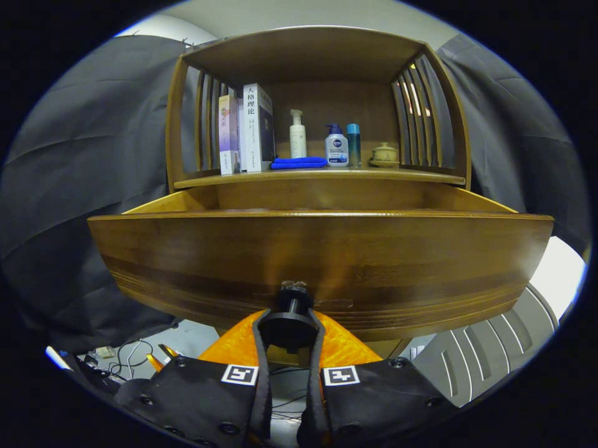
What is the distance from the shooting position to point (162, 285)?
154 mm

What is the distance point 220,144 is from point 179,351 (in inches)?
38.58

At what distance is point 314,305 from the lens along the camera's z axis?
0.460 feet

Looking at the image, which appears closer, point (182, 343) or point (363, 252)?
point (363, 252)

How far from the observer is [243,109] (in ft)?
1.30

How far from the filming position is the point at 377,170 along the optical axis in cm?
32.8

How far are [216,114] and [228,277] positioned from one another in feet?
1.62

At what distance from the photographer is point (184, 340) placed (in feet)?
2.34

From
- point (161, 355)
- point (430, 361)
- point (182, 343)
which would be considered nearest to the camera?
point (430, 361)

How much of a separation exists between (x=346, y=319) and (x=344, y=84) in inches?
28.69

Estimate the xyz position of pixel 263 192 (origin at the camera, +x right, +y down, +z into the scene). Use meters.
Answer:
(-0.072, -0.074, 0.409)

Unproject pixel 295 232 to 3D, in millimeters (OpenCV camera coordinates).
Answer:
(-2, 6, 125)

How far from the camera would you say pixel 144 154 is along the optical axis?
670 mm

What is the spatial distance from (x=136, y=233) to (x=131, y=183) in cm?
79.8

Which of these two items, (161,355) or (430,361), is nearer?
(430,361)

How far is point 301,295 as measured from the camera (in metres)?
0.13

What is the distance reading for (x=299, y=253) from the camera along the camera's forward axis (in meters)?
0.13

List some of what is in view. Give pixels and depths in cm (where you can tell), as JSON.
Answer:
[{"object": "dark round knob", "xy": [290, 320], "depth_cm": 10.5}, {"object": "white pump bottle", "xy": [296, 133], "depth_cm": 50.0}, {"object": "drawer", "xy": [321, 261], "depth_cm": 13.0}, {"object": "small lidded cup", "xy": [384, 154], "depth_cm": 49.2}, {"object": "folded blue cloth", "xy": [298, 165]}, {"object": "countertop", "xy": [321, 173], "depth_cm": 29.6}]
